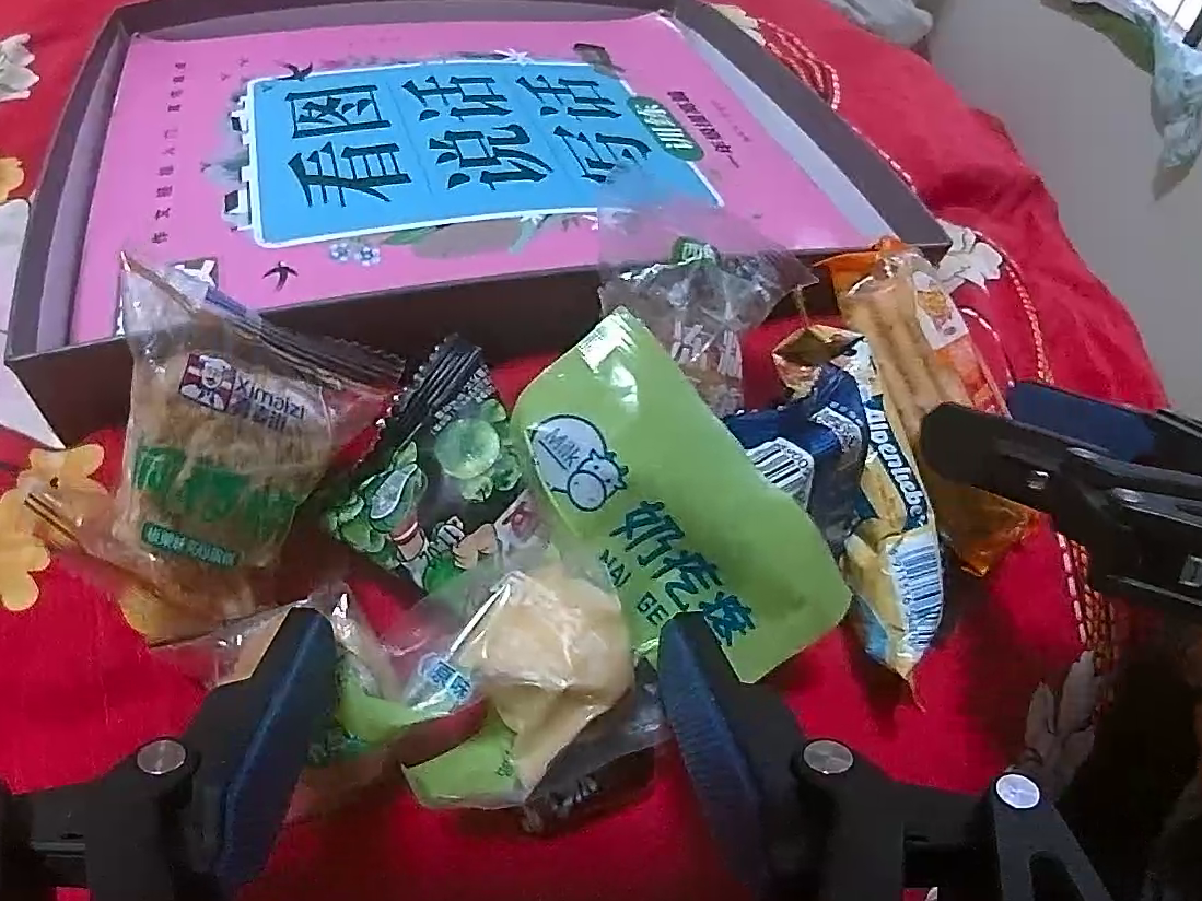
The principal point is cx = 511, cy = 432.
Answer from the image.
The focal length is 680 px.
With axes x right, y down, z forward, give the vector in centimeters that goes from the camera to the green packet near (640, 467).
2.4, 0.3, 11.7
